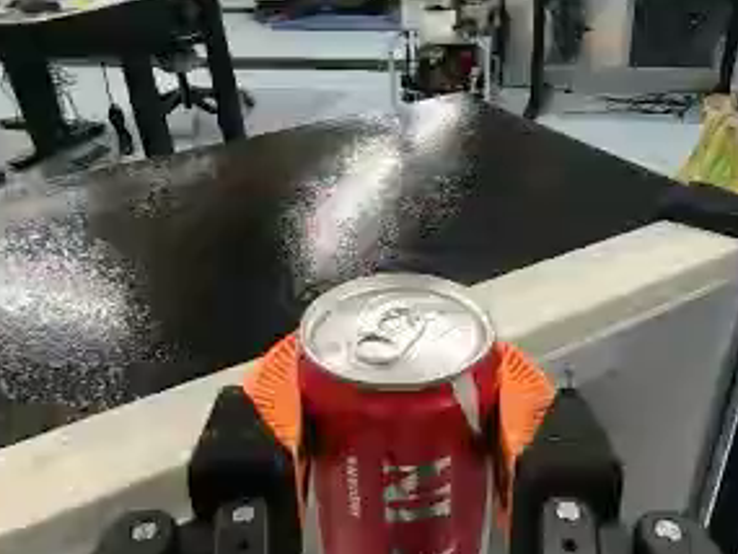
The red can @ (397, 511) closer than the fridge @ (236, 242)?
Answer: Yes
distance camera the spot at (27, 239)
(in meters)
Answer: ~0.471 m
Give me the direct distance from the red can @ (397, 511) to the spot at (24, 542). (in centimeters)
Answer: ~16.1 cm
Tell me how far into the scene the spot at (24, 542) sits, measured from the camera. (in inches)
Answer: ~9.6 in
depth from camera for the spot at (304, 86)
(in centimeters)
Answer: ~396.7 cm
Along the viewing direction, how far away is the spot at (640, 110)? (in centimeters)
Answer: ~316.9 cm
